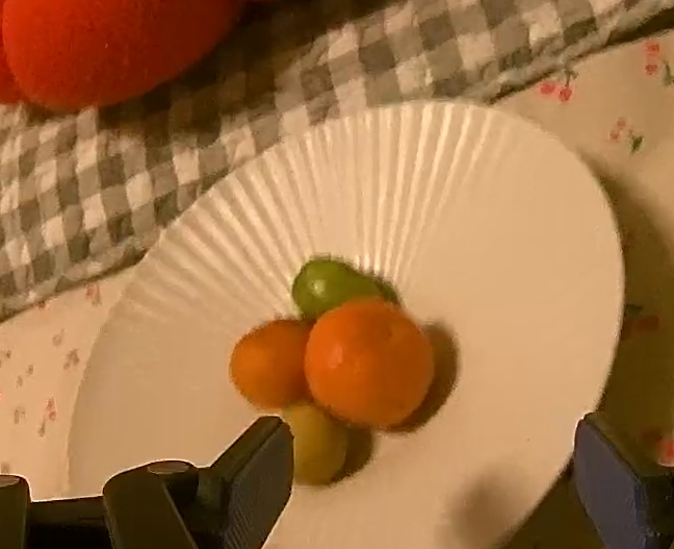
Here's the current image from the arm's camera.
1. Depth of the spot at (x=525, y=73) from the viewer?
about 31.2 cm
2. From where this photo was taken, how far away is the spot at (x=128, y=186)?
about 39.5 cm
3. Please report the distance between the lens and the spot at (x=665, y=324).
about 23.3 cm
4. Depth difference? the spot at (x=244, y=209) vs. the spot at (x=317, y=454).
about 8.0 cm
